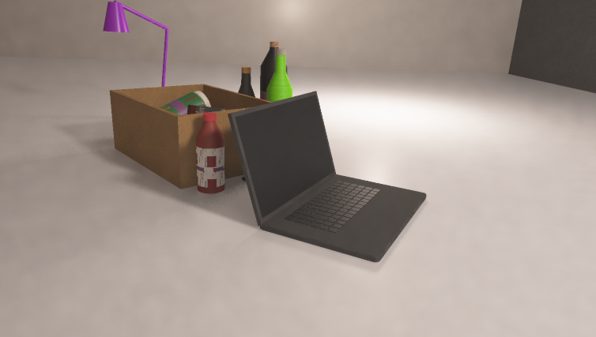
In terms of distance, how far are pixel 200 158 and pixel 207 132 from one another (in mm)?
60

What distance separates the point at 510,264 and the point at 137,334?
608 mm

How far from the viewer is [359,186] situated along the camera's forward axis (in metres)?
1.076

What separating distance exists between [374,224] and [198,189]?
41.3 centimetres

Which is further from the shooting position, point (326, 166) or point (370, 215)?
point (326, 166)

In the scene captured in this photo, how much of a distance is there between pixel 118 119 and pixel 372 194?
738mm

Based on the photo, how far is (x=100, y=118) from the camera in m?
1.672

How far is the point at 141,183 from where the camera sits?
1071 millimetres

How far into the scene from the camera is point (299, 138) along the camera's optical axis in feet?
3.354

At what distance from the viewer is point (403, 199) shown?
1.014 metres

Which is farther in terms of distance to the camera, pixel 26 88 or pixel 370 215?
pixel 26 88

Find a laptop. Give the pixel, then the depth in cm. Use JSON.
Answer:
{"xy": [311, 184], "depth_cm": 104.5}

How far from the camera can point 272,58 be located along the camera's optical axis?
1439 mm

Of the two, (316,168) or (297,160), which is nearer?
(297,160)

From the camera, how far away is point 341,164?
1276 millimetres

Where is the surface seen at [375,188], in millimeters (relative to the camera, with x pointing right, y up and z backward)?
(186, -47, -1074)

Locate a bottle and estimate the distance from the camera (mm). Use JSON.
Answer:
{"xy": [210, 156], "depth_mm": 1001}

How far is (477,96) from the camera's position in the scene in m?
2.614

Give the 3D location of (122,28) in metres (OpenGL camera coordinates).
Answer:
(-0.557, 0.445, -1.448)
